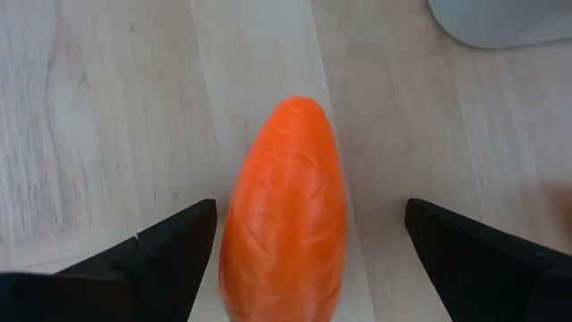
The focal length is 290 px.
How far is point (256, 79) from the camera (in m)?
0.11
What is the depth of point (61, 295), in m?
0.04
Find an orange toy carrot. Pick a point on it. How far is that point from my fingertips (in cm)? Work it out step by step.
Where the fingertips would meet: at (315, 214), depth ≈ 11.0 cm
Orange toy carrot: at (282, 253), depth ≈ 8.1 cm
Ahead = object depth - fingertip depth = 8.1 - 11.0 = -2.9 cm
Right of the fingertips ≈ -1.2 cm
Down from the fingertips ≈ 0.6 cm
Total distance = √(ahead² + right² + down²) = √((-2.9)² + (-1.2)² + 0.6²) = 3.2 cm
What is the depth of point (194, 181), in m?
0.11
